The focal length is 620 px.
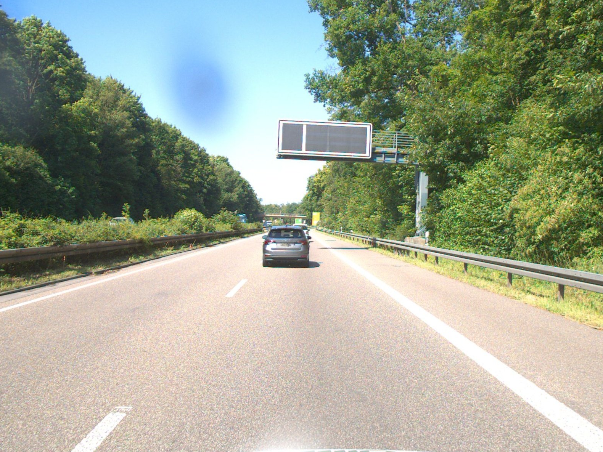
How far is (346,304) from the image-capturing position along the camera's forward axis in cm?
1173

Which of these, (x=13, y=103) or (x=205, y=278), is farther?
(x=13, y=103)

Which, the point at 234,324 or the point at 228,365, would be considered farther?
the point at 234,324

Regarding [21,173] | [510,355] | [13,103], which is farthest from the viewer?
[13,103]

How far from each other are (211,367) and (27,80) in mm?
69536

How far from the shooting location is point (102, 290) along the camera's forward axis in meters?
13.7

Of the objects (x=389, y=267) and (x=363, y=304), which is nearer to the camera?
(x=363, y=304)

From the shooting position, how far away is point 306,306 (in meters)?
11.4

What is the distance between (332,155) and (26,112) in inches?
1596

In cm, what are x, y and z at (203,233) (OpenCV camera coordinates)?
(-686, 51, 4316)

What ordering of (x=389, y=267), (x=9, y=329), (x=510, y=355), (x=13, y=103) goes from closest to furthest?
(x=510, y=355) < (x=9, y=329) < (x=389, y=267) < (x=13, y=103)

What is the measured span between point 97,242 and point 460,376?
16385 millimetres

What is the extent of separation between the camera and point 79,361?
6.69 meters

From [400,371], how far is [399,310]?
4.63m

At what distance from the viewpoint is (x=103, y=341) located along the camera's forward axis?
7.99 metres

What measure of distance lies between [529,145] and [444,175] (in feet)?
33.6

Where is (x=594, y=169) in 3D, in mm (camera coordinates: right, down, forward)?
(7741, -1428, 16096)

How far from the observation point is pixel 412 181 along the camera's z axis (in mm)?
39487

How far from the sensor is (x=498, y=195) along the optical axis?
20.1m

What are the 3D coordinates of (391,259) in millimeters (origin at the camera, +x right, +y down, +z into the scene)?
(4015, 1419, 27293)

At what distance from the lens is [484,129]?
93.2 ft

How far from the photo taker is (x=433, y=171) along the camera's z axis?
3224 cm

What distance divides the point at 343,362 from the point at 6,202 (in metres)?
49.6
